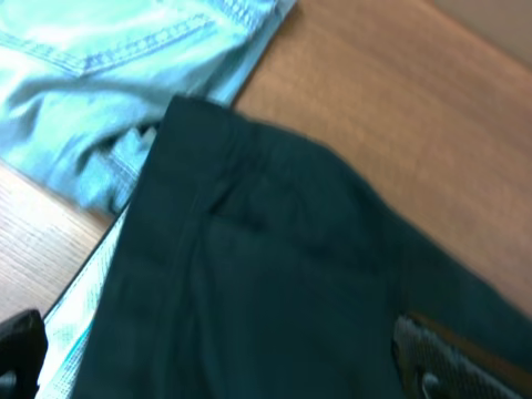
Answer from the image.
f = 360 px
pointing line of jaws within 0.04m of the plain black cloth shorts at x=272, y=269
Answer yes or no. No
Estimate how much forward motion is left before the fingertips come level with the plain black cloth shorts at x=272, y=269. In m, please. A rough figure will do. Approximately 0.12m
